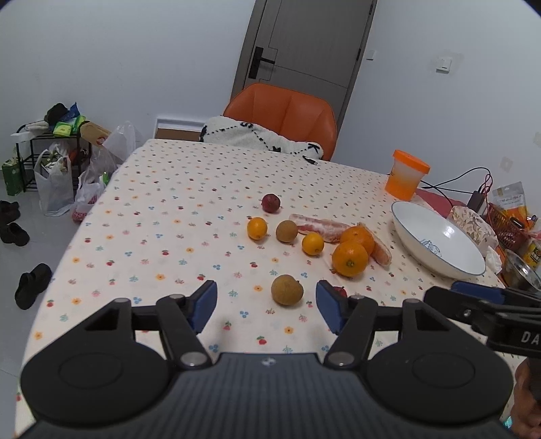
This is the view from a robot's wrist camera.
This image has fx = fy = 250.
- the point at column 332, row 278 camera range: 259 mm
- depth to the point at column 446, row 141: 937 mm
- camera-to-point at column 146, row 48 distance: 1187 mm
